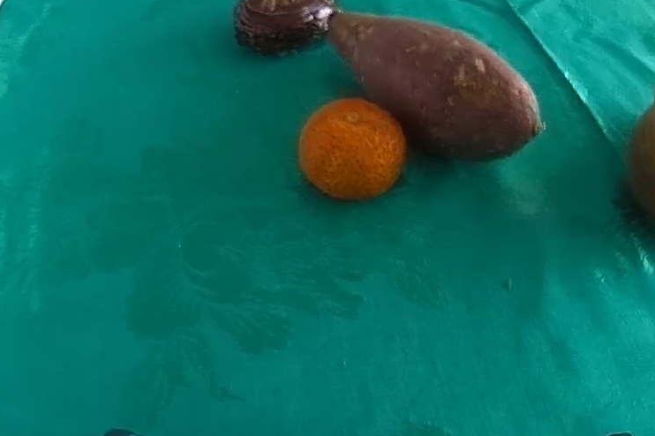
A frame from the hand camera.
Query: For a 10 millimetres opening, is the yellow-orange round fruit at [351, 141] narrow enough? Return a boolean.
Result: False
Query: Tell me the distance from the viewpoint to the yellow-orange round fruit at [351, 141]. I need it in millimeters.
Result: 149 millimetres
